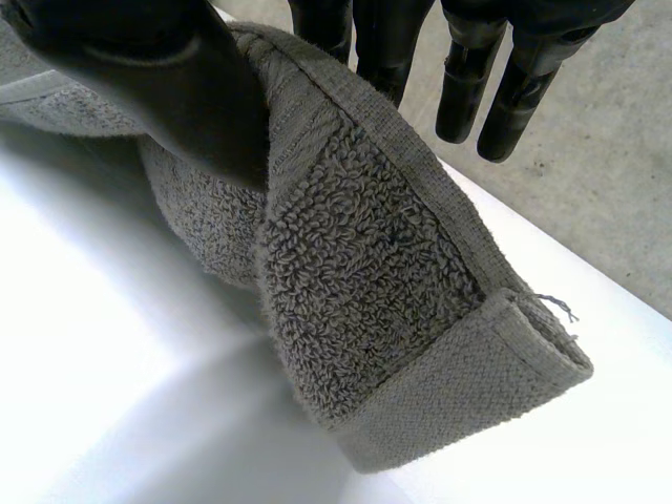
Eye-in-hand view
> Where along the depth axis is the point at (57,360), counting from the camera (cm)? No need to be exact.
Close to 21 cm.
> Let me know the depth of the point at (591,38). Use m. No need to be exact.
Close to 0.54 m.
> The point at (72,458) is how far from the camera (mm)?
The point at (72,458) sits about 180 mm away.
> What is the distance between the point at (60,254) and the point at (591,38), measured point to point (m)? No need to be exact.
They're about 0.65 m apart.
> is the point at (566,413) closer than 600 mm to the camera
Yes.
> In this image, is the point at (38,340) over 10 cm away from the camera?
Yes.
